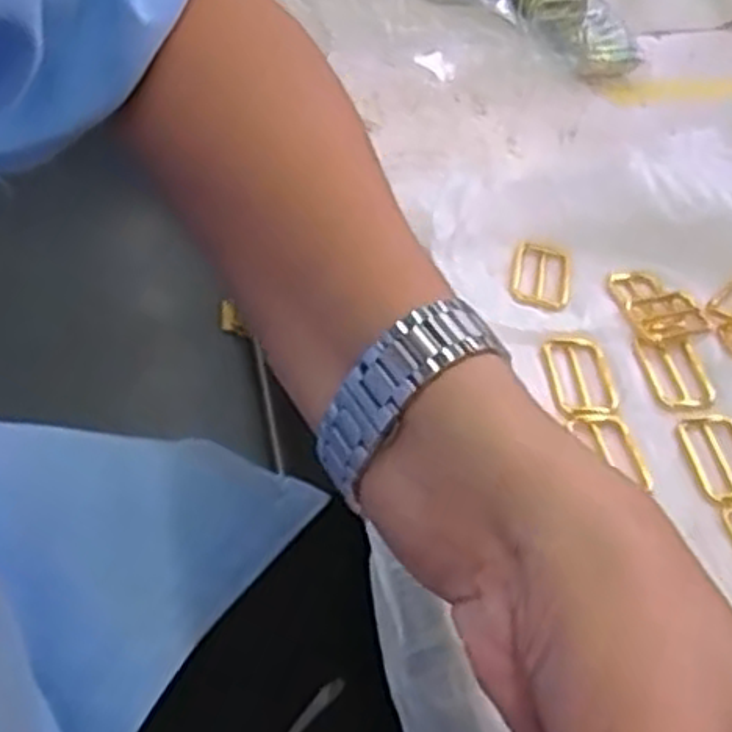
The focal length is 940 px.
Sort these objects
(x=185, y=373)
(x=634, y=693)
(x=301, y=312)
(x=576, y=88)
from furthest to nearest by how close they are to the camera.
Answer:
(x=185, y=373) > (x=576, y=88) > (x=301, y=312) > (x=634, y=693)

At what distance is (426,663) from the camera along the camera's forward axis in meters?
0.364

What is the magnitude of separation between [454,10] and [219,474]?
0.370 m

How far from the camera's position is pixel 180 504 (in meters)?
0.529

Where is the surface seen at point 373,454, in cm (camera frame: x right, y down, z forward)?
(0.2, 2.4, 27.4)

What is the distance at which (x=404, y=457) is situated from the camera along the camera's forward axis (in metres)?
0.265

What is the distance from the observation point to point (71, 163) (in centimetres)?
149.3

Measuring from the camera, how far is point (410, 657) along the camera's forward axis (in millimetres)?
368

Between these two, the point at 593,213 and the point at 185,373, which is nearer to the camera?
the point at 593,213

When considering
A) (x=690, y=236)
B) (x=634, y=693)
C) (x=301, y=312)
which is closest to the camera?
(x=634, y=693)

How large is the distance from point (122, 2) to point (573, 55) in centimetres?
41.5

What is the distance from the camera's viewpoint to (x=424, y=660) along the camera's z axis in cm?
36.5

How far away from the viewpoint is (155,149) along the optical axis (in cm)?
33.1

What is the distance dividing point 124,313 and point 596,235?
1.073m

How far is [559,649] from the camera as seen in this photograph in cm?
23.2

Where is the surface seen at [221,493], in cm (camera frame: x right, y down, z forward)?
(-7.8, 6.7, 54.4)

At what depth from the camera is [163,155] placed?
33.0 cm

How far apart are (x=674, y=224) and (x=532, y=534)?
1.051ft

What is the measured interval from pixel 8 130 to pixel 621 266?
32.2 centimetres

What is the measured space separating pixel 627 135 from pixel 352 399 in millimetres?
405

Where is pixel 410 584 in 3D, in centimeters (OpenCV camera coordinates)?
(1.8, 8.2, 38.3)

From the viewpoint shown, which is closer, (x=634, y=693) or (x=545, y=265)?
(x=634, y=693)

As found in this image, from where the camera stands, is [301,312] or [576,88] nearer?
[301,312]
